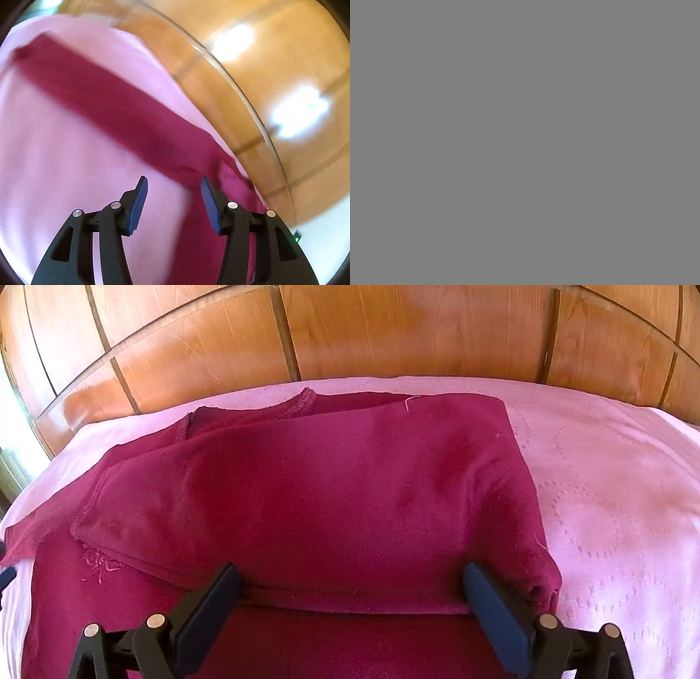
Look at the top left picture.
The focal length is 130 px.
Question: Need to know if point 144,193 is further from the camera than point 228,127. Reply YES or NO.
Answer: NO.

Question: Please determine how far apart point 82,69 and point 144,193 are.
Answer: 21.3cm.

Question: From the camera's point of view, is point 120,212 or point 82,69 farther away?
Answer: Point 82,69.

Question: Camera-to-point 259,96 range?
Answer: 39.1cm.

Question: how far between point 123,126 and point 259,96
Answer: 45.9cm.

Question: Distance from camera to point 123,126: does it exceed 9.9cm? Reply YES or NO.
Answer: YES.

